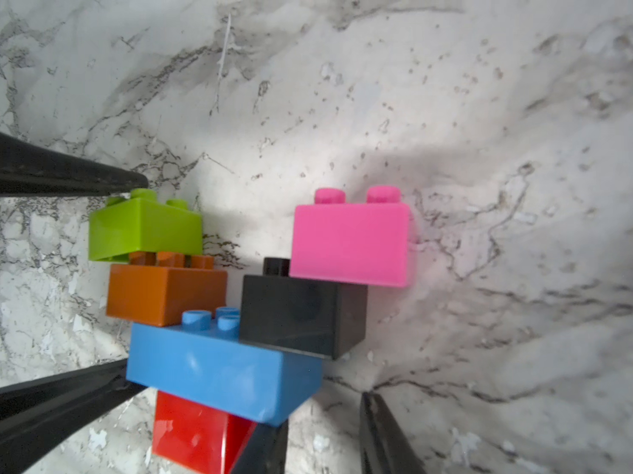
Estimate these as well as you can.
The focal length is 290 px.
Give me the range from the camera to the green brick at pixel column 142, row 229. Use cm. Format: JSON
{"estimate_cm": 11}

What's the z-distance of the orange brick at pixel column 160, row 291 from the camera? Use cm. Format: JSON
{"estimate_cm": 10}

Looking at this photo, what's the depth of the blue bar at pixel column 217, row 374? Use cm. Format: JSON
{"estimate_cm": 9}

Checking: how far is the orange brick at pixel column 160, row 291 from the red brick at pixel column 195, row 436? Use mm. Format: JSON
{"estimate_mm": 47}

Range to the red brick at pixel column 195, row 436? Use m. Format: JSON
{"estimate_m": 0.09}

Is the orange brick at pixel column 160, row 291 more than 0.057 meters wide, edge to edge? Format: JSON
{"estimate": false}

